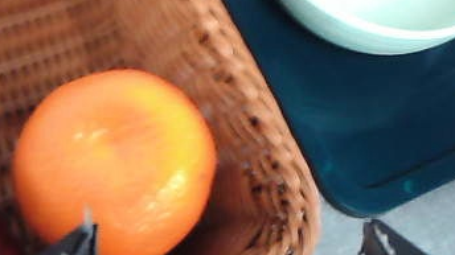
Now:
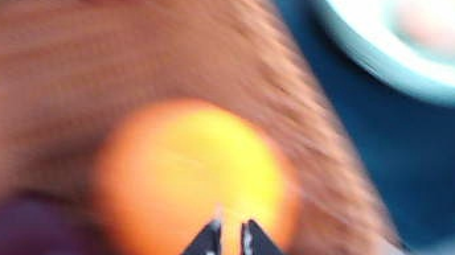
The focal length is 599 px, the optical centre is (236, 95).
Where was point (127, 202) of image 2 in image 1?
[42, 181]
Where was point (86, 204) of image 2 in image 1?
[9, 181]
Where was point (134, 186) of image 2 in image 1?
[48, 164]
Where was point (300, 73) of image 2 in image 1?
[231, 35]
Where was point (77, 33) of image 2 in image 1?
out of view
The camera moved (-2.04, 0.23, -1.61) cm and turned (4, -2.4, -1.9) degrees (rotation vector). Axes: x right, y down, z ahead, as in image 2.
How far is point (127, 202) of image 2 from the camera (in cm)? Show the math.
Same point in image 1: (42, 181)
Lens distortion: small
With the camera's turn undone = (42, 181) rotated by (-4, 2.4, 1.9) degrees = (64, 217)
Shift in x = 64 - 127 = -63 px
Pixels from centre = 64 - 236 = -172 px
Depth = (focal length * move right - pixels from centre * move ahead) / shift = (599 * (-2.04) - (-172) * (-1.61)) / (-63) = (-1221.96 - 276.92) / (-63) = -1498.88 / (-63) = 23.8 cm
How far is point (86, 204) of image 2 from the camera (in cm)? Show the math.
Same point in image 1: (9, 181)
Lens distortion: small
With the camera's turn undone = (9, 181) rotated by (-4, 2.4, 1.9) degrees = (31, 215)
Shift in x = 31 - 86 = -55 px
Pixels from centre = 31 - 236 = -205 px
Depth = (focal length * move right - pixels from centre * move ahead) / shift = (599 * (-2.04) - (-205) * (-1.61)) / (-55) = (-1221.96 - 330.05) / (-55) = -1552.01 / (-55) = 28.2 cm
